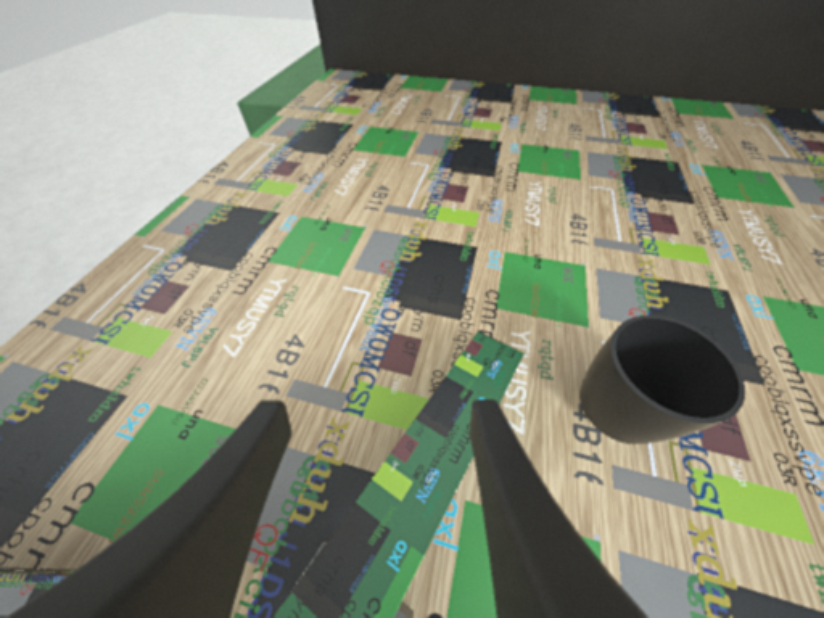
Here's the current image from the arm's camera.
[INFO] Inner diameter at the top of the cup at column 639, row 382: 70 millimeters
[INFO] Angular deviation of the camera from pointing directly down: 37 deg
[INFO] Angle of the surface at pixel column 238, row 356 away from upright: 90 deg
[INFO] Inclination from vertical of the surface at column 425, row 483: 76 deg
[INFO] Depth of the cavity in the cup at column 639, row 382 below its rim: 69 millimeters
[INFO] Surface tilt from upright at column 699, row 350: 1 deg
